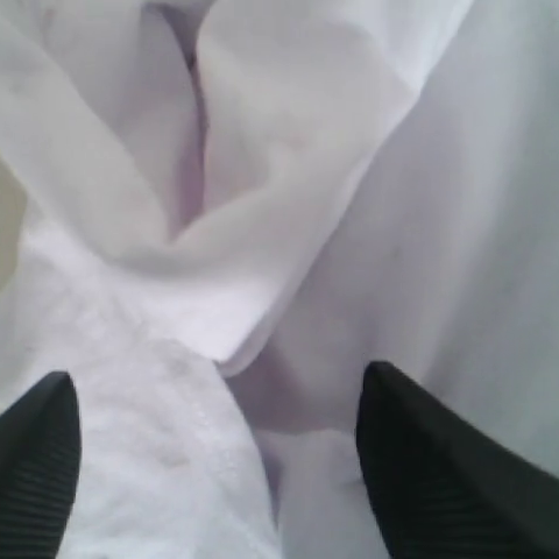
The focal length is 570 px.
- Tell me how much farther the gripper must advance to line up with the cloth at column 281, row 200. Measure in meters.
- 0.029 m
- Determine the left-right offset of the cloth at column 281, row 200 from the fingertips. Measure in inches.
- right: 0.7 in
